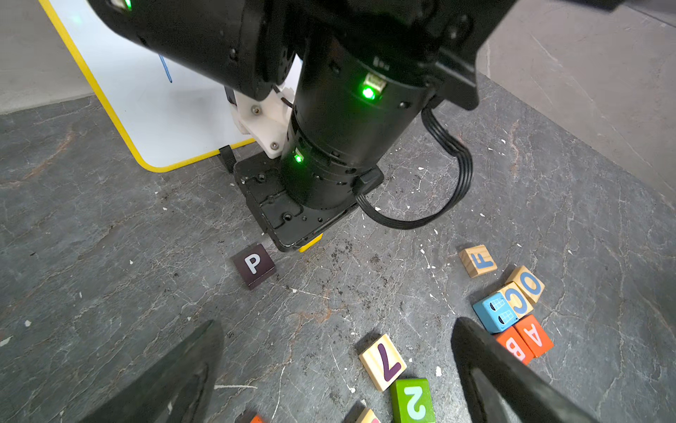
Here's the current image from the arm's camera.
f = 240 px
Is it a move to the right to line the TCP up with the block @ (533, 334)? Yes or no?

yes

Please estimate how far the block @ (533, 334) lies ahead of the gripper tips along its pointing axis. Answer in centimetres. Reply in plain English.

The approach depth from the fingertips to the block @ (533, 334) is about 9.5 centimetres.

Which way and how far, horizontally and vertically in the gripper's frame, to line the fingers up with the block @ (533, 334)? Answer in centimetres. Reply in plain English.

The in-plane displacement from the gripper axis to the block @ (533, 334) amounts to 20.1 centimetres right and 13.4 centimetres down.

